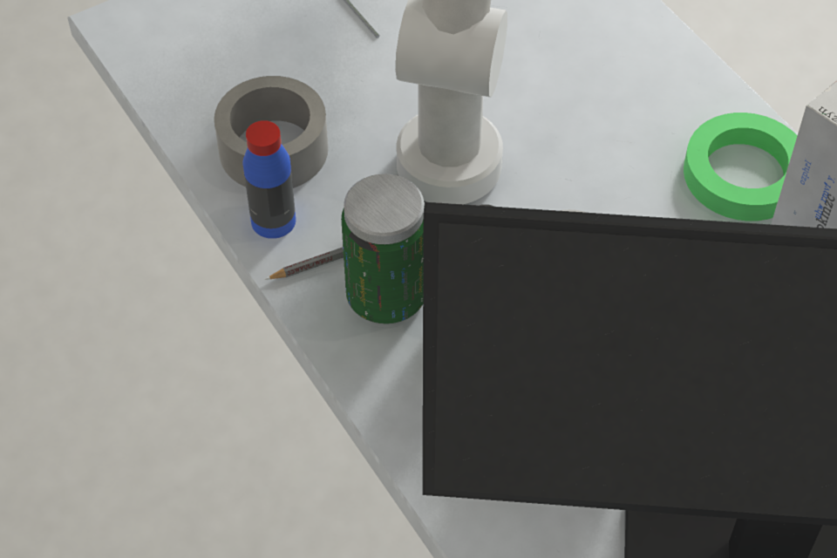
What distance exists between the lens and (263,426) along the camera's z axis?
2410 millimetres

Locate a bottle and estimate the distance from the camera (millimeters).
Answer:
[268,181], 1373 millimeters

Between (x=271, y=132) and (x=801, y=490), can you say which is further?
(x=271, y=132)

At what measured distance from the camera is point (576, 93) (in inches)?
60.93

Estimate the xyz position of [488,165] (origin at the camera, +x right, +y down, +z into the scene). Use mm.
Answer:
(65, -106, 1446)

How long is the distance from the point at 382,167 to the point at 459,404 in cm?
48.9

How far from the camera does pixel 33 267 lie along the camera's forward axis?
2.593 meters

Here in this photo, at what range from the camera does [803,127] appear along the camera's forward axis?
128.2 centimetres

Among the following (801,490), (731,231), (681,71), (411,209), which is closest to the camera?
(731,231)

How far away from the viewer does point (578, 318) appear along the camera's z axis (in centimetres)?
95.3

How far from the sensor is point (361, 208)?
1292 mm

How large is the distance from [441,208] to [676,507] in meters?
0.371

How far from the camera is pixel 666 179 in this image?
1.482 m

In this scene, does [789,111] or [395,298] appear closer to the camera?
[395,298]

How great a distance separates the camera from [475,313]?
0.957m

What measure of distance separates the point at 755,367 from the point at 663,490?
170 millimetres

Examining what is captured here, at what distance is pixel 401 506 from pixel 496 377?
1.036ft

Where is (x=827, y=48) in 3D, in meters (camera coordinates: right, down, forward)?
(0.764, -0.430, 2.895)
